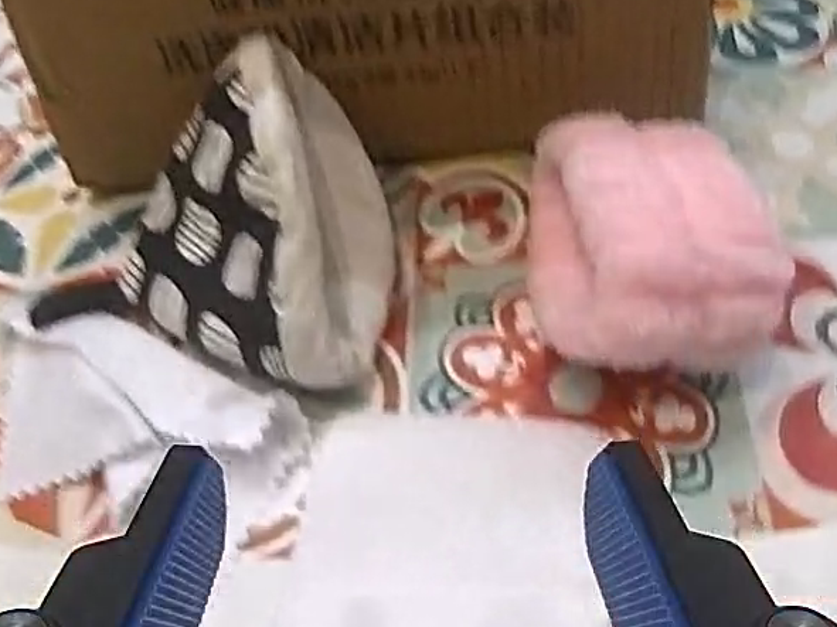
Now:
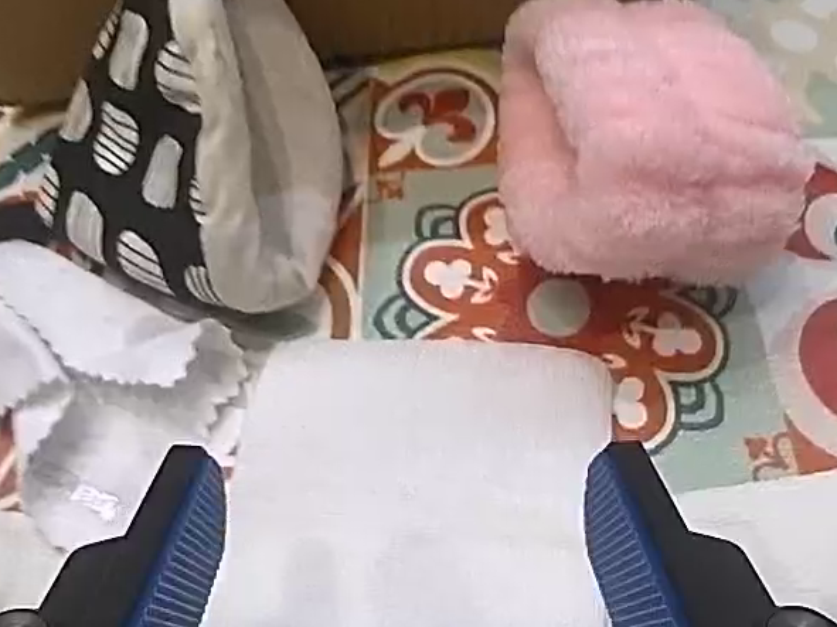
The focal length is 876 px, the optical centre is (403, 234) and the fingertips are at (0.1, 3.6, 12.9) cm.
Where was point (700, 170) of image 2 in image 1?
[694, 283]
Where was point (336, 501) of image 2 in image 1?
[382, 547]
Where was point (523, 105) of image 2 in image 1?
[550, 214]
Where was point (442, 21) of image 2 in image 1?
[480, 129]
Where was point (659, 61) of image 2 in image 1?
[665, 188]
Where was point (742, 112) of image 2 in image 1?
[734, 231]
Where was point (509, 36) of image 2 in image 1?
[539, 152]
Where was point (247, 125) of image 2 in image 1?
[317, 228]
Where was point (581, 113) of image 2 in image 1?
[598, 235]
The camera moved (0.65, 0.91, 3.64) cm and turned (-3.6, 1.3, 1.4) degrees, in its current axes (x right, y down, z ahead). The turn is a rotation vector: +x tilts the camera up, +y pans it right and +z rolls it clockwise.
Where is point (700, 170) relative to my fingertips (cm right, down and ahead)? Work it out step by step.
Same point in image 1: (694, 283)
Lens distortion: too large to triangulate
Depth ≈ 15.7 cm
Right of the camera ≈ 5.6 cm
Down from the camera ≈ -1.2 cm
From the fingertips = (right, down, depth) - fingertips = (5.6, -1.2, 15.7) - (0.1, 3.6, 12.9) = (5.5, -4.8, 2.8) cm
Between the fingers? no
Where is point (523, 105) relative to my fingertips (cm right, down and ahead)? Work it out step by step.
Same point in image 1: (550, 214)
Lens distortion: small
Without the rotation = (550, 214) rotated by (3.6, -1.3, -1.4) degrees = (529, 156)
Disparity in y = 156 - 105 = 51 px
Pixels from centre = 156 - 234 = -78 px
Depth = (focal length * move down - pixels from centre * move ahead) / disparity = (876 * 0.91 - (-78) * 3.64) / 51 = (797.16 - (-283.92)) / 51 = 1081.08 / 51 = 21.2 cm
Right of the camera = (x - centre x) * depth / focal length = (523 - 403) * 21.2 / 876 = 2.9 cm
Down from the camera = (y - centre y) * depth / focal length = (105 - 234) * 21.2 / 876 = -3.1 cm
From the fingertips = (right, down, depth) - fingertips = (2.9, -3.1, 21.2) - (0.1, 3.6, 12.9) = (2.8, -6.7, 8.3) cm
Between the fingers? no
